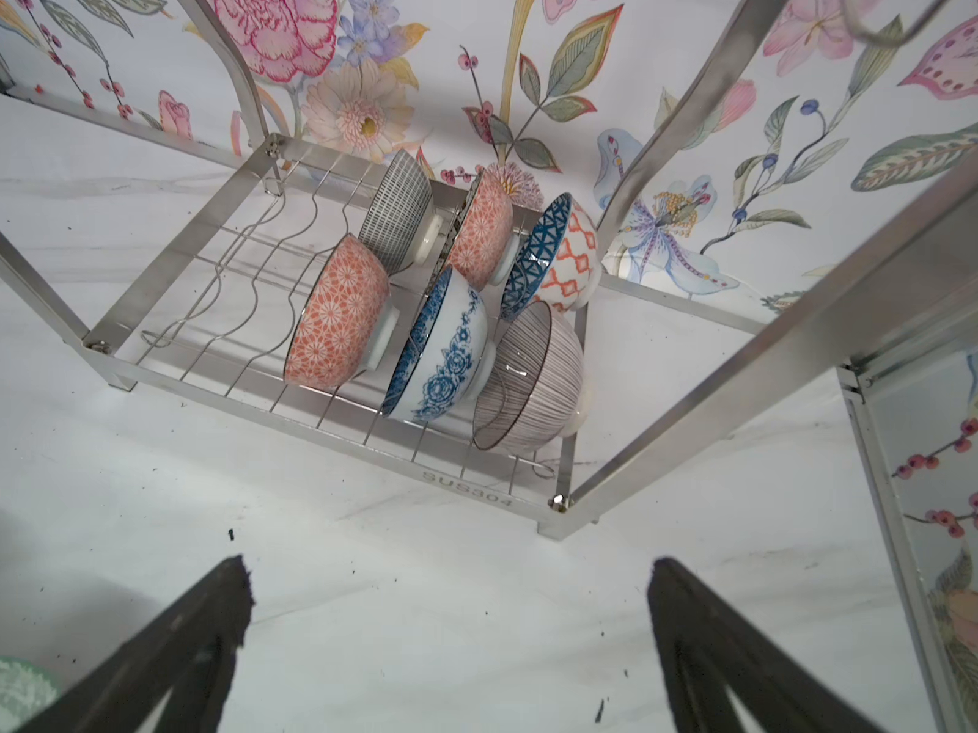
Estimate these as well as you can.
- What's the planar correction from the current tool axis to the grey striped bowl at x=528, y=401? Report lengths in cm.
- 5.3 centimeters to the right / 5.3 centimeters down.
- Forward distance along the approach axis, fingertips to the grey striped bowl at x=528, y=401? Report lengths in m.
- 0.148 meters.
